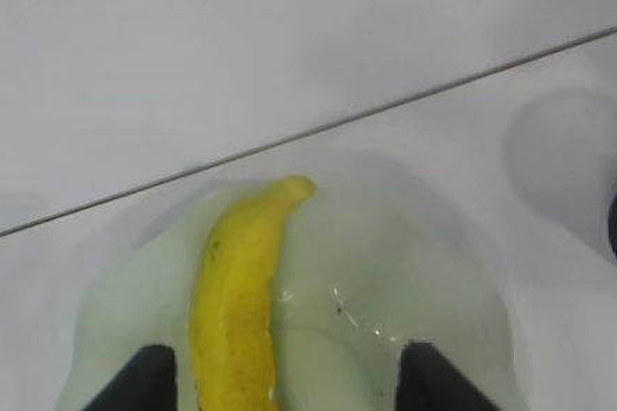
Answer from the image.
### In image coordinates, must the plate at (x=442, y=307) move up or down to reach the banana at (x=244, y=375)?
Down.

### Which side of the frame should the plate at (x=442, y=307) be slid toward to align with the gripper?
Left.

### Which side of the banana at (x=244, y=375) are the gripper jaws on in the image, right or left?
Right.

